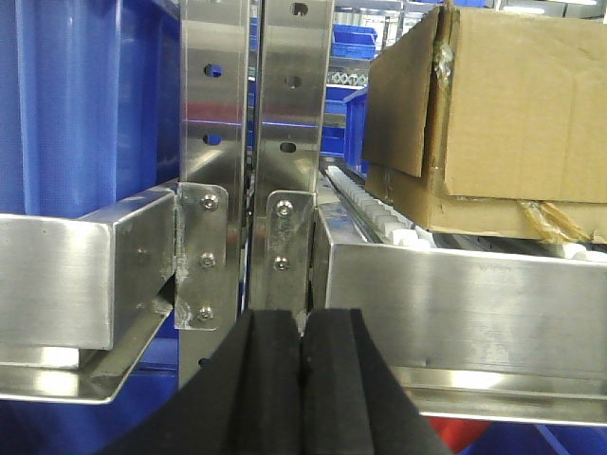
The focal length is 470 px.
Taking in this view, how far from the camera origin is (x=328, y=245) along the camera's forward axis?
0.905 ft

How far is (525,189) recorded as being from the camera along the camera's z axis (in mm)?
335

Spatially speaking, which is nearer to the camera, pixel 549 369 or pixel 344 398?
pixel 344 398

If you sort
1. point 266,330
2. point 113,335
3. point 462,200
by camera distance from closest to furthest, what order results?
point 266,330
point 113,335
point 462,200

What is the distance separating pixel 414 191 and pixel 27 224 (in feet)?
0.826

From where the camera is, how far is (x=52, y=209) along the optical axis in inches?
11.21

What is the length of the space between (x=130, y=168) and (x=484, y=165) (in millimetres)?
265

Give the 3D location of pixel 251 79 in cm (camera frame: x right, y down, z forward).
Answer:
(-3.1, -9.7, 35.5)

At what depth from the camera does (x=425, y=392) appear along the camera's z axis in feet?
0.897

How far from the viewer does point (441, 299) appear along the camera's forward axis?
263 mm

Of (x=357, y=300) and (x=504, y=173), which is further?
(x=504, y=173)

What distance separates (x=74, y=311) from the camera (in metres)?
0.244

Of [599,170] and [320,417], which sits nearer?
[320,417]

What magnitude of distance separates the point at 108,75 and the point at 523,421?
12.72 inches

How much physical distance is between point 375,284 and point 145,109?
23.3 cm

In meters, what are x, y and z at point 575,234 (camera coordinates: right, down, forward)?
(0.182, 0.018, 0.304)

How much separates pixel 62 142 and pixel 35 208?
1.66 inches

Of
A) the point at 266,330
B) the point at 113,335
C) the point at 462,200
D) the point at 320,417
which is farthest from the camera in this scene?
the point at 462,200

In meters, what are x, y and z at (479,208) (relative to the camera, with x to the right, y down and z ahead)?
(0.127, 0.001, 0.318)

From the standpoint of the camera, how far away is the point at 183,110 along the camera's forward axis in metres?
0.334

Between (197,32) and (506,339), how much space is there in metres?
0.272

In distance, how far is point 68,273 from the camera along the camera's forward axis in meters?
0.239

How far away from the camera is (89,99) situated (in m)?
0.292
